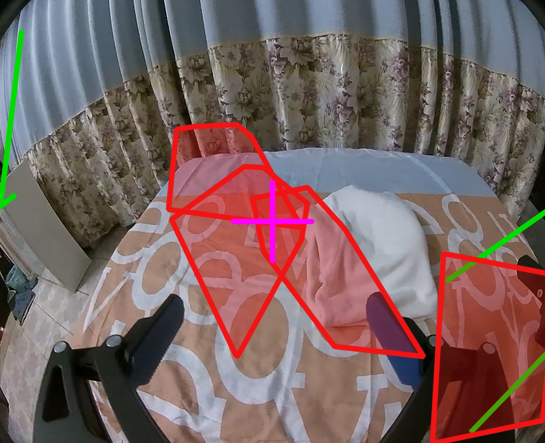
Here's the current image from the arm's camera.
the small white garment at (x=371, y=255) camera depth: 288mm
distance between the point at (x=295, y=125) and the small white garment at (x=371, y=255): 672mm
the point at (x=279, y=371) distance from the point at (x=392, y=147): 824mm
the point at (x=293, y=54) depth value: 625mm
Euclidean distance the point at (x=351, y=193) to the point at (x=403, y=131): 562mm
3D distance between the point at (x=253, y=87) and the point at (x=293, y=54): 209mm
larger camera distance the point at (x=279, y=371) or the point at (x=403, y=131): the point at (x=403, y=131)
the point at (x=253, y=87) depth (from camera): 753mm
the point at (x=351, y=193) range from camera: 366mm
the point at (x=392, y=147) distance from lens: 733mm
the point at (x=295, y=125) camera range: 810mm
